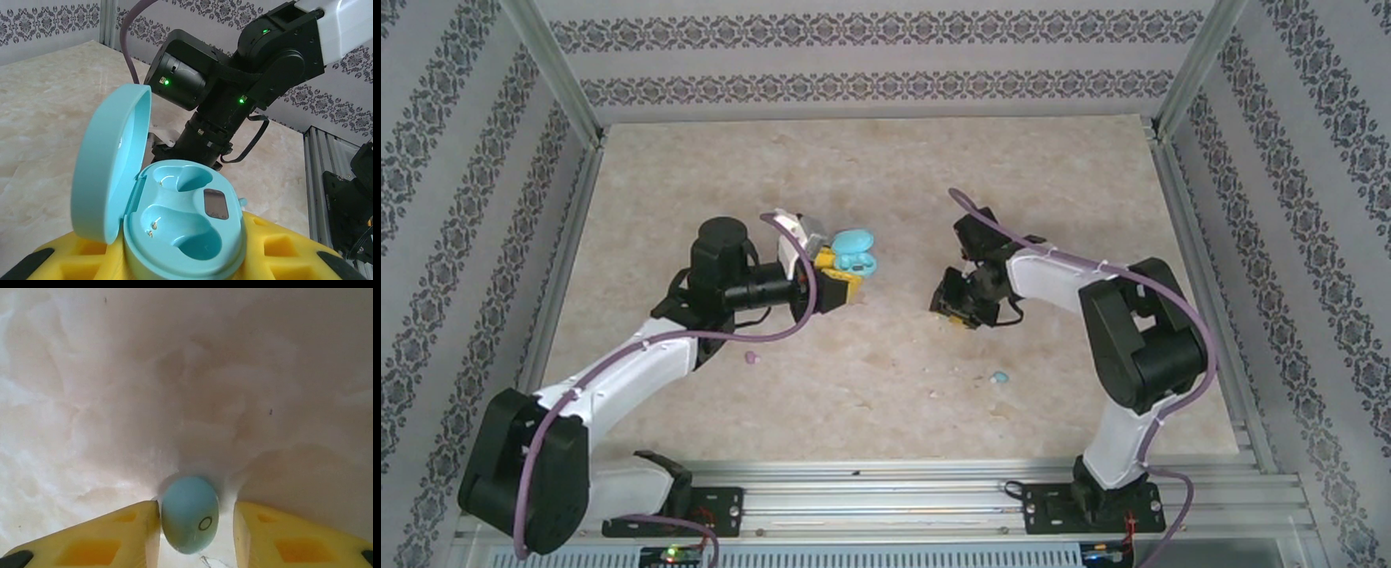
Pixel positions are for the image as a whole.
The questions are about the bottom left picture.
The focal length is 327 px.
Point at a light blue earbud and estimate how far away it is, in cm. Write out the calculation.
Position in the image: (189, 515)
Edges: (186, 476), (193, 552)
Span in the image = √((193 − 186)² + (552 − 476)²) = 76 px
True span ≈ 2.0 cm
Distance = focal length × true span / span in the image = 327 × 2.0 / 76 = 8.6 cm
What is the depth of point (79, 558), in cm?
7.1
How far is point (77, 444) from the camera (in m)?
0.108
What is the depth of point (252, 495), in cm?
8.7
